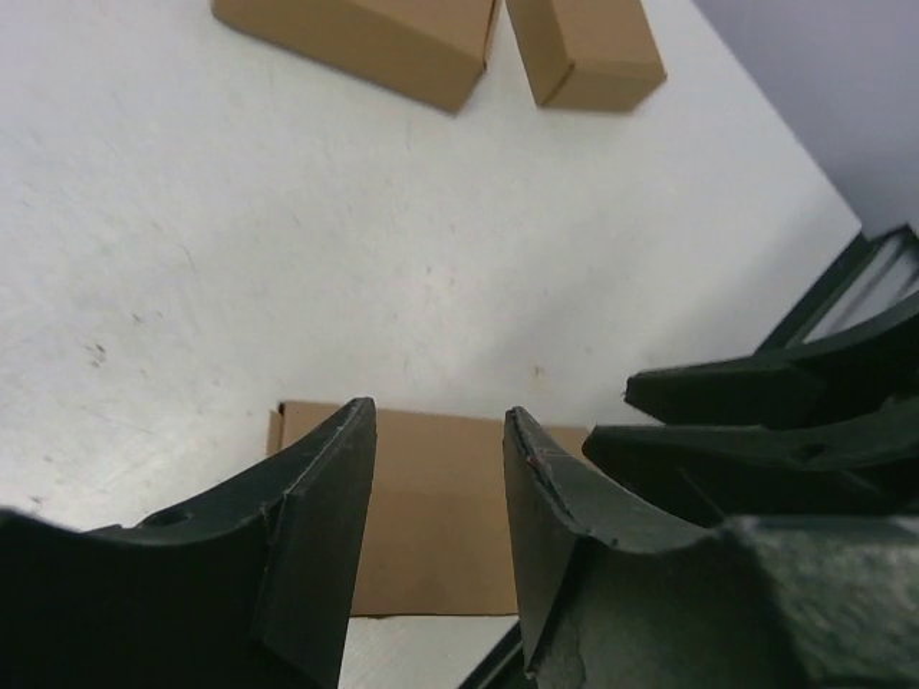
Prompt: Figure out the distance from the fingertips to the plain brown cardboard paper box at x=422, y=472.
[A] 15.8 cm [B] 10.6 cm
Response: A

